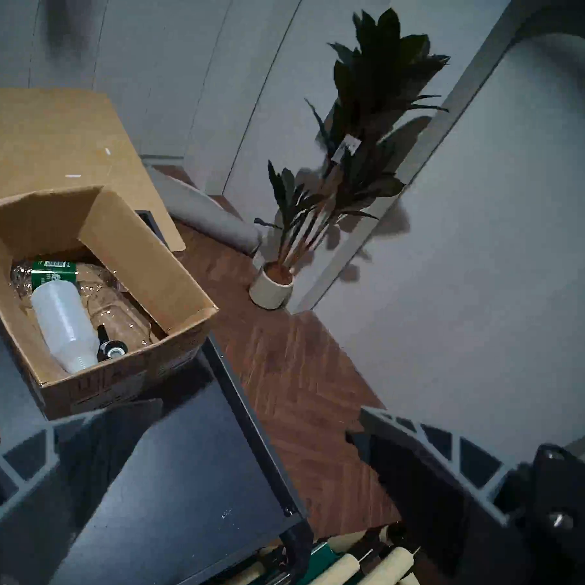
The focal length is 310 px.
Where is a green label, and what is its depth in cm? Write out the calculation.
Location: (45, 270)
Opposite edges: (30, 276), (75, 273)
Span in the image = √((75 − 30)² + (276 − 273)²) = 45 px
Real span ≈ 7.0 cm
Distance = focal length × real span / span in the image = 310 × 7.0 / 45 = 48.2 cm
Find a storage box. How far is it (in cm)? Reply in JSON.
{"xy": [54, 223], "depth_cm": 49.0}
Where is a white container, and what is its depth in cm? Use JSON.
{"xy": [68, 332], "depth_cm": 41.7}
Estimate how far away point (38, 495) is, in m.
0.058
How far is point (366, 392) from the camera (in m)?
1.850
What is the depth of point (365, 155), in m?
1.351
